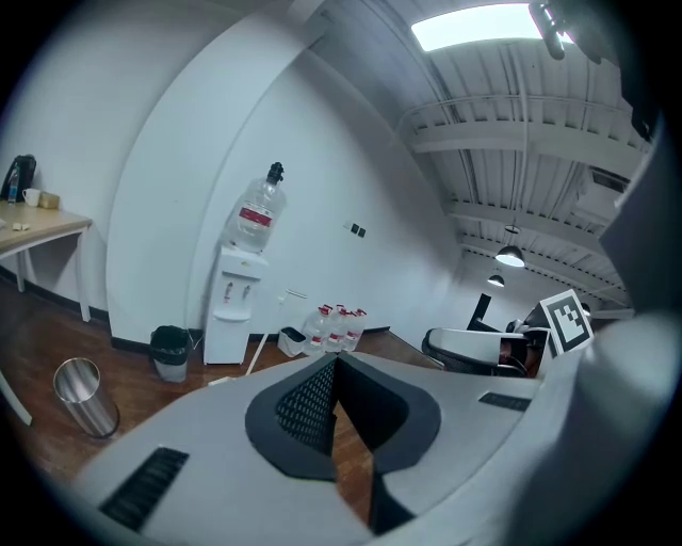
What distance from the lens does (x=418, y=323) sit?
4.149m

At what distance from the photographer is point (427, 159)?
2.103 m

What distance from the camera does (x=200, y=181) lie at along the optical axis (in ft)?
2.101

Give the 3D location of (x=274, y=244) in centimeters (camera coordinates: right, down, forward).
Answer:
(-51.4, -19.1, 124.0)

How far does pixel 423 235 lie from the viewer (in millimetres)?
2728

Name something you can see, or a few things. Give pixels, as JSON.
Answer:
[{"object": "silver can", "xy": [85, 397]}]

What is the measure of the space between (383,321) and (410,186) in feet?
7.454

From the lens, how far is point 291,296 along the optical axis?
4.868 ft

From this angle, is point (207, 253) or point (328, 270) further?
point (328, 270)

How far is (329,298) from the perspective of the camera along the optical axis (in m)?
1.782

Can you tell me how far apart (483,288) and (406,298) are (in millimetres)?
4203

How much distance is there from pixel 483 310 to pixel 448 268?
2.923 meters

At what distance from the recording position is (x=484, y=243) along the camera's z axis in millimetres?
3916

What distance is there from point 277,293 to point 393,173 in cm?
194.5

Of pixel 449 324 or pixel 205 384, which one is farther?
pixel 449 324

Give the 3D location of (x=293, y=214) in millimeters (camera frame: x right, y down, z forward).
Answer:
(-365, -439, 1259)

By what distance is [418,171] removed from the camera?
2.007 m

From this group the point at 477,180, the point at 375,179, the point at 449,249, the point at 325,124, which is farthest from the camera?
the point at 449,249
